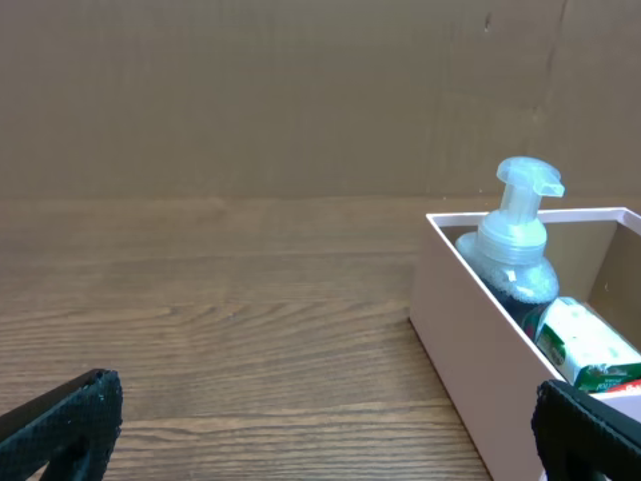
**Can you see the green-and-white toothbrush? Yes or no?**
No.

